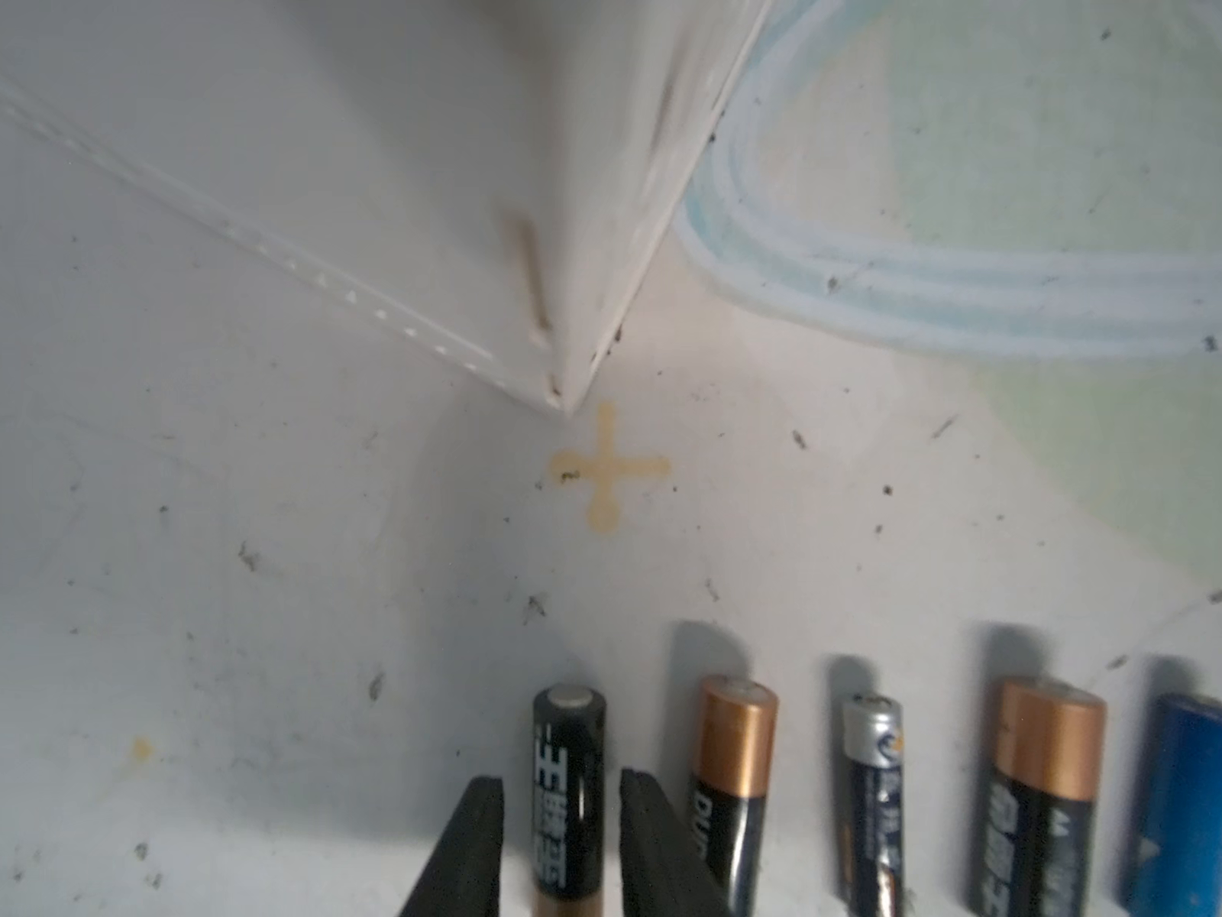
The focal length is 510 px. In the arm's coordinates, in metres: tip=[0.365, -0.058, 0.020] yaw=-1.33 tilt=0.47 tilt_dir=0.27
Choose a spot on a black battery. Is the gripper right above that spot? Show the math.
Black battery: pixel (567, 754)
Spot straight below the gripper: (564, 770)
Error right in the image ≈ 0.001 m
Error up in the image ≈ 0.004 m
Image right, in the arm's axes = (cos(yaw), sin(yaw)) = (cos(-1.33), sin(-1.33)) = (0.238, -0.971)
Image up, in the arm's axes = (-sin(yaw), cos(yaw)) = (0.971, 0.238)
Move = error right × image right + error up × image up = 0.001 × (0.238, -0.971) + 0.004 × (0.971, 0.238) = (0.004, 0.000) m
New position = tip + move = (0.365, -0.058) + (0.004, 0.000) = (0.369, -0.058) m
Length of the move = √(0.004² + 0.000²) = 0.004 m
Lined up (within 0.02 m)? 0.004 < 0.02, so yes
